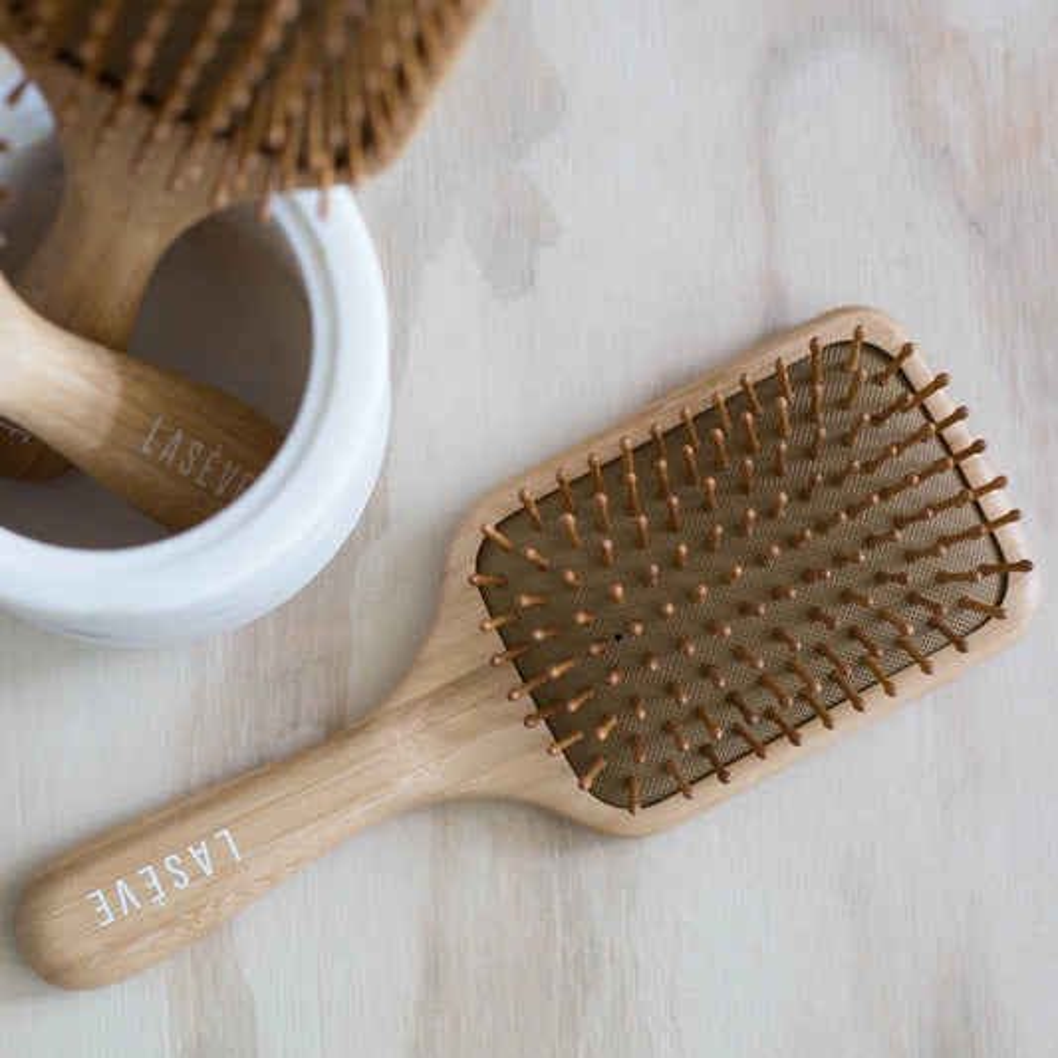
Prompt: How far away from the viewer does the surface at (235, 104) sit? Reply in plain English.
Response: 34.3 cm.

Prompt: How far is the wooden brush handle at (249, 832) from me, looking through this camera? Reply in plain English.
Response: Around 48.0 cm.

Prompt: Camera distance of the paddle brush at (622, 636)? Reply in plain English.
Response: Somewhere near 46.3 cm.

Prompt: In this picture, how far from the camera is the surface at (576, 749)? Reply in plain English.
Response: The depth is 47.8 cm.

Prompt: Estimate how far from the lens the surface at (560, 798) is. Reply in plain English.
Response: The depth is 48.6 cm.

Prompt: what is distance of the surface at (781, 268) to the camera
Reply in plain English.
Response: Its depth is about 50.8 cm.

